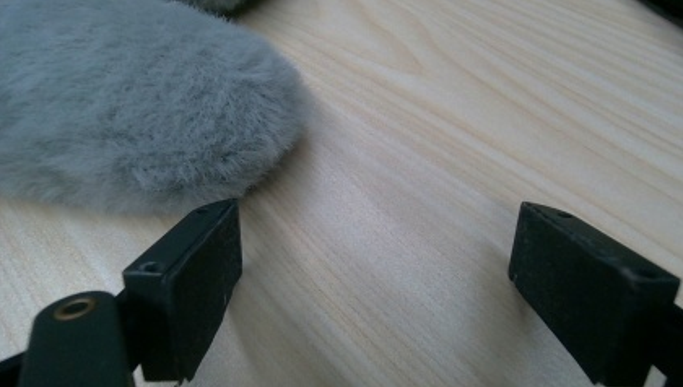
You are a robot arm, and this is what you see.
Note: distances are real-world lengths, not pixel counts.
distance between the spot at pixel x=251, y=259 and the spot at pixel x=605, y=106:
144 millimetres
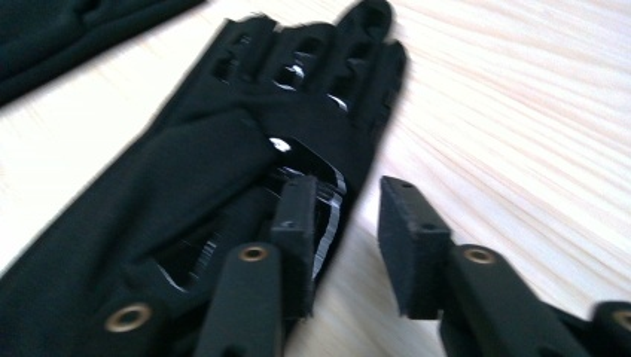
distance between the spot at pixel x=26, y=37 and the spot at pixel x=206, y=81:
96 millimetres
